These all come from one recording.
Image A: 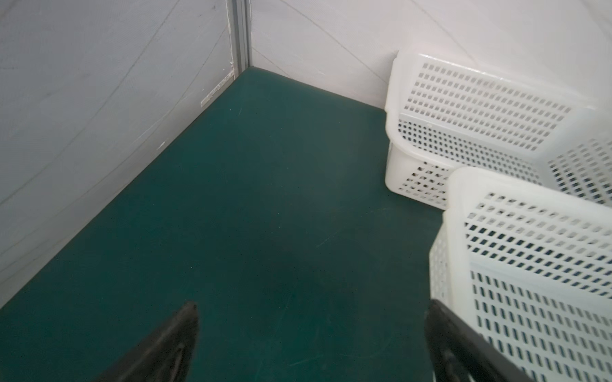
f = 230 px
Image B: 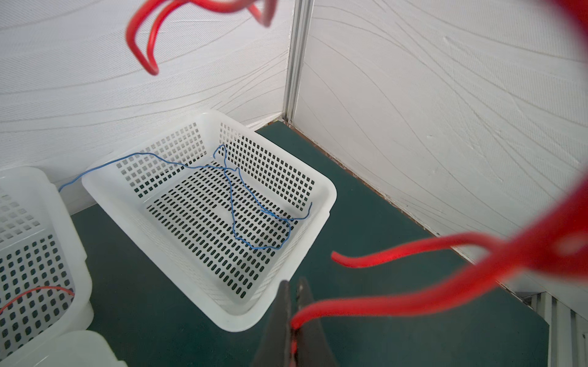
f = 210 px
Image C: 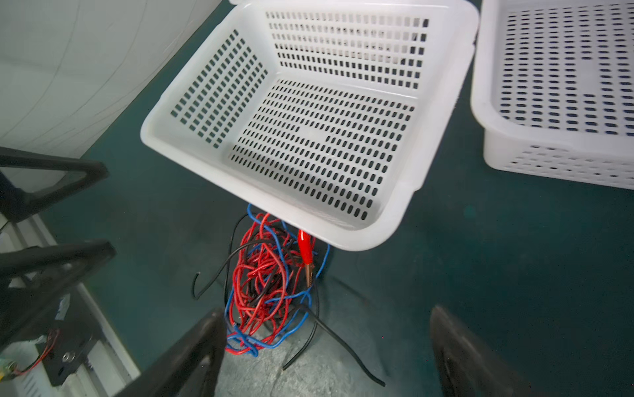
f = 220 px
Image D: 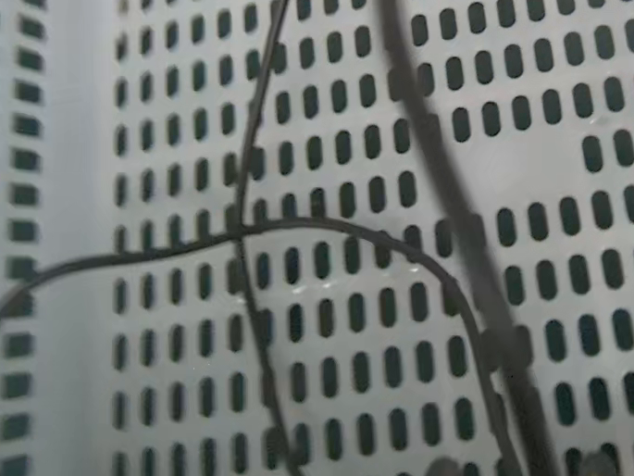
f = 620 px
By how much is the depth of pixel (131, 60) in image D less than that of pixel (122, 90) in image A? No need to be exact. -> 0.04m
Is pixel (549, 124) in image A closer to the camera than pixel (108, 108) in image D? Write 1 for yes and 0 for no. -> 0
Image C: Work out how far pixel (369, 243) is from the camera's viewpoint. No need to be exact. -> approx. 0.16m
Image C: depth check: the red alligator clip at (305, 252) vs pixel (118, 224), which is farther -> pixel (118, 224)
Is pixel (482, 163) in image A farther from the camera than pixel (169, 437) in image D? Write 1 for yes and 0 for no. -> 1
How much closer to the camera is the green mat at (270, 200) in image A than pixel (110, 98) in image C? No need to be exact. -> 0.23m
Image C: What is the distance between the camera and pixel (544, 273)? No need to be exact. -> approx. 0.21m
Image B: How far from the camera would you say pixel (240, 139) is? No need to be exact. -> approx. 0.45m
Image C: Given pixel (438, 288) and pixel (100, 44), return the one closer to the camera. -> pixel (438, 288)
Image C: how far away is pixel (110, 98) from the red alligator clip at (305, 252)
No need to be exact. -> approx. 0.64m
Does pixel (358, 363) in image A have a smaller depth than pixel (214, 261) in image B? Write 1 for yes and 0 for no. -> 1
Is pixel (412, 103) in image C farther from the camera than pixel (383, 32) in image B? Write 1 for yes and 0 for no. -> 0
